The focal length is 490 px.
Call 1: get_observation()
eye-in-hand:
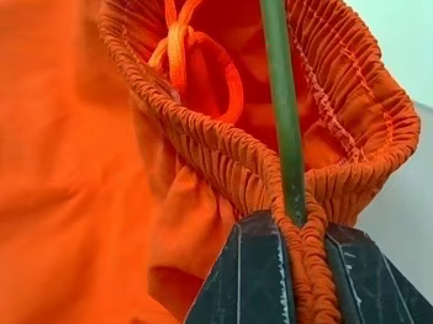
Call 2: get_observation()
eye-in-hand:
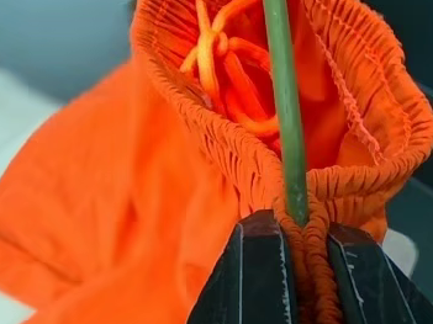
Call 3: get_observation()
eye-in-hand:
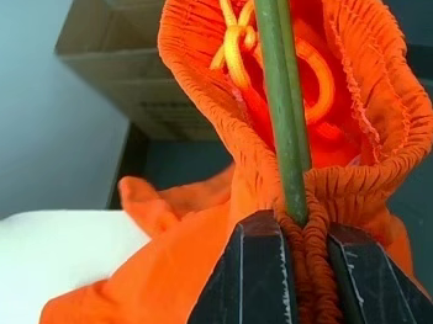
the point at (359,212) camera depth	9.8cm
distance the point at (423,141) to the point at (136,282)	23.3cm
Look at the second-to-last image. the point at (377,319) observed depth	6.2cm
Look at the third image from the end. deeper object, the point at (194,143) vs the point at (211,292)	the point at (194,143)
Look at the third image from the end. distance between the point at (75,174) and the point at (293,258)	21.3cm
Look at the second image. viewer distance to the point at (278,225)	8.5cm
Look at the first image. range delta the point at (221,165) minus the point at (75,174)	-15.2cm
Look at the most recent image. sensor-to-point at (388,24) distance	11.0cm
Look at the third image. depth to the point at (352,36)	11.7cm
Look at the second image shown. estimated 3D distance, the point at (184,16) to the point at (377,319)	12.2cm
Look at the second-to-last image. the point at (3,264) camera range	29.3cm
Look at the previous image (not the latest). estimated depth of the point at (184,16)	15.9cm
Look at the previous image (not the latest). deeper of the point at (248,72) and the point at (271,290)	the point at (248,72)
